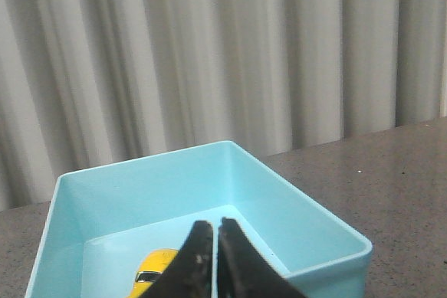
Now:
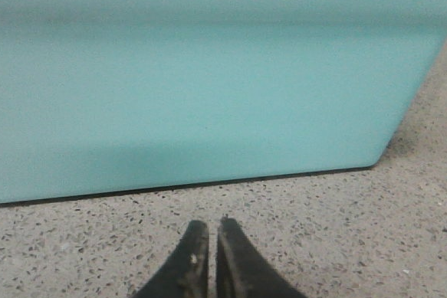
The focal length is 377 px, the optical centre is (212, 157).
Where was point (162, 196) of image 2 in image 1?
out of view
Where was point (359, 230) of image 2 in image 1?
out of view
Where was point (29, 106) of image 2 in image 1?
out of view
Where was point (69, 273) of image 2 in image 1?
out of view
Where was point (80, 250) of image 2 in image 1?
out of view
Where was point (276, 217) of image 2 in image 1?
out of view
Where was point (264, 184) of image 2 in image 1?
out of view
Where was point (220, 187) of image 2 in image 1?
out of view
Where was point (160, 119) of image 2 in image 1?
out of view
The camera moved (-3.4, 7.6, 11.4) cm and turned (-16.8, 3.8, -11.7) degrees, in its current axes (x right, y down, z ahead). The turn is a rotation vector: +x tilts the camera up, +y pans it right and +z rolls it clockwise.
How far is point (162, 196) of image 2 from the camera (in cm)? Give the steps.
Match in image 1: out of view, so can't triangulate
Estimated depth ~ 19.6 cm
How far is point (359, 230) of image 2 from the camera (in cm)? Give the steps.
Match in image 1: out of view, so can't triangulate
Estimated depth ~ 19.1 cm
